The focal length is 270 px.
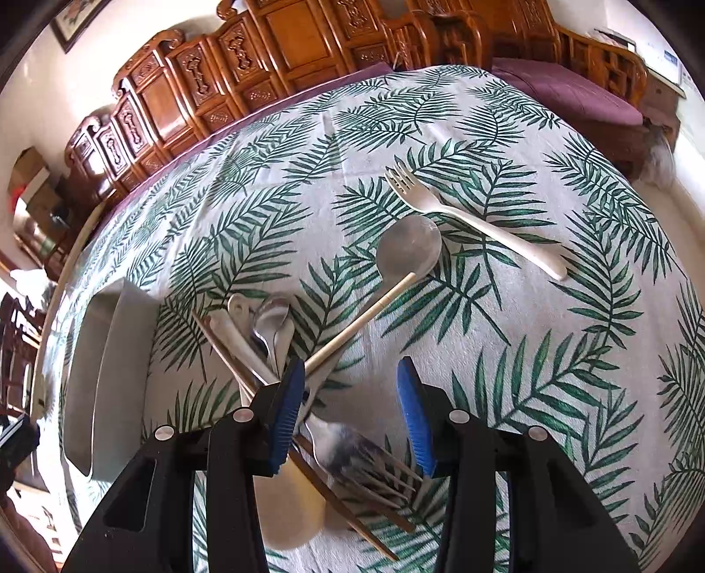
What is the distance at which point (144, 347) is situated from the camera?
20.7 cm

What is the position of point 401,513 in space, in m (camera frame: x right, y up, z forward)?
(0.026, -0.109, 0.104)

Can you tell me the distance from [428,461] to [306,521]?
8.8 centimetres

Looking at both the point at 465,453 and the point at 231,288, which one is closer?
the point at 465,453

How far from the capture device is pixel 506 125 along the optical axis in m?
0.225

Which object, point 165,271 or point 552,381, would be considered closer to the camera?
point 552,381

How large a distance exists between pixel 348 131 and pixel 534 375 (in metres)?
0.325

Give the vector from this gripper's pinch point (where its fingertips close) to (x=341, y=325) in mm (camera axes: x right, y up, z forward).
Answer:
(-7, 20, 39)

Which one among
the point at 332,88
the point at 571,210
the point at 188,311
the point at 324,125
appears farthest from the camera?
the point at 332,88

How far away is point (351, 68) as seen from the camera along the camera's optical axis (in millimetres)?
789

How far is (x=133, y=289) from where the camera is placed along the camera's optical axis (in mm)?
206

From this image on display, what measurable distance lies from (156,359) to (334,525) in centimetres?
21.3

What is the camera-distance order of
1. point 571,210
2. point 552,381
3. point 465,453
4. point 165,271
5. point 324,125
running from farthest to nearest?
1. point 324,125
2. point 165,271
3. point 571,210
4. point 552,381
5. point 465,453

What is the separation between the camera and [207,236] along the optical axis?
27.3cm

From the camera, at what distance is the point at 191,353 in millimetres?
196

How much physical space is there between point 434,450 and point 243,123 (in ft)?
3.759

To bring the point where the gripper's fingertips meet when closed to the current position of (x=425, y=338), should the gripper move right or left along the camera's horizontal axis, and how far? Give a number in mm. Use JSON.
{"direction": "right", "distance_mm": 41}

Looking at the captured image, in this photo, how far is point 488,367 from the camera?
0.129 meters

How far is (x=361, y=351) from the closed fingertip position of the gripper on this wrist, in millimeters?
27

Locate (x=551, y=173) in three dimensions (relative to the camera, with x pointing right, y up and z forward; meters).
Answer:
(0.181, 0.112, 0.176)

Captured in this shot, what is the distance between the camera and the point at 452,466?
0.062 meters

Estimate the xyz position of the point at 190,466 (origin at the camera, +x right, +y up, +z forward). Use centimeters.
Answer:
(-4.9, -5.2, 6.0)

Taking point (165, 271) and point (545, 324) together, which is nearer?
point (545, 324)

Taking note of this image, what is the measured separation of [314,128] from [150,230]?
316mm

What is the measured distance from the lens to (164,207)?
1.259ft

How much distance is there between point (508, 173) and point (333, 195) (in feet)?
0.520

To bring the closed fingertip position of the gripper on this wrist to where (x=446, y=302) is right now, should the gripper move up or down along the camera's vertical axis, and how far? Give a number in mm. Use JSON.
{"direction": "up", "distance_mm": 34}
